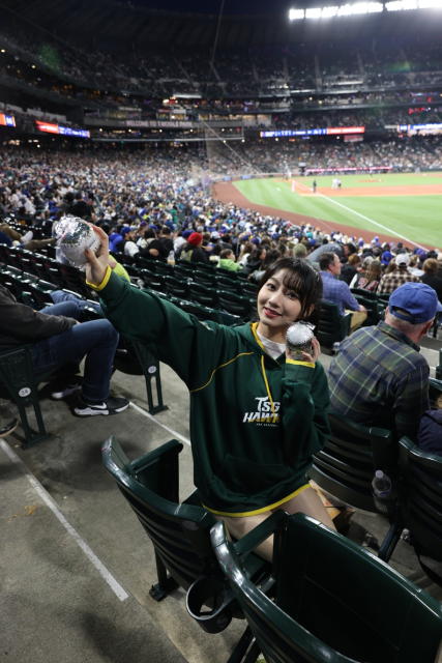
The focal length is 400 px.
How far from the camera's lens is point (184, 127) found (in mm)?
67188

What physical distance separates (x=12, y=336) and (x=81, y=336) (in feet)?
1.88

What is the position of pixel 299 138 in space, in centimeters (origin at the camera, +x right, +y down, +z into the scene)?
(1455, -3570, 7419)

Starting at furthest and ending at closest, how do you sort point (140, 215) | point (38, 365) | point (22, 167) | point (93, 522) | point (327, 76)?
1. point (327, 76)
2. point (22, 167)
3. point (140, 215)
4. point (38, 365)
5. point (93, 522)

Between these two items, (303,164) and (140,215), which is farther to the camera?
(303,164)

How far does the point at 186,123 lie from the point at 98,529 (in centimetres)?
7382

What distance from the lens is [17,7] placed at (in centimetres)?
4653

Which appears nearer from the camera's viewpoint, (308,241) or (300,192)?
(308,241)

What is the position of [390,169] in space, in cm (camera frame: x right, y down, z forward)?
(2479, -2366, 5859)

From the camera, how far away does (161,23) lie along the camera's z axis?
225ft

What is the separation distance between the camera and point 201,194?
140 feet

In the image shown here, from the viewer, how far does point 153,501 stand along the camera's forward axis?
4.99 ft

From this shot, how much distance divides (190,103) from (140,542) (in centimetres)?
8327

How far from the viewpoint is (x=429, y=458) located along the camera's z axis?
1998mm

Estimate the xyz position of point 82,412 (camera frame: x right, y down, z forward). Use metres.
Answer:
(-1.40, 0.82, 4.04)

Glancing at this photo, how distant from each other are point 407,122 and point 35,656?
81.8m

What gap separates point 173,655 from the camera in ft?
6.37

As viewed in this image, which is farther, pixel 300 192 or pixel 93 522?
pixel 300 192

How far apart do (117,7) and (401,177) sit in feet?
162

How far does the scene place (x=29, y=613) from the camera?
2.11 meters

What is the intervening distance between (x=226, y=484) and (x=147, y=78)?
8201 centimetres

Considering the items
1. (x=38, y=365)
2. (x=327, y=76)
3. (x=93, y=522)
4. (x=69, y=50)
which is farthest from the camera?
(x=327, y=76)

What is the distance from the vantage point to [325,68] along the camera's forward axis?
7719 cm
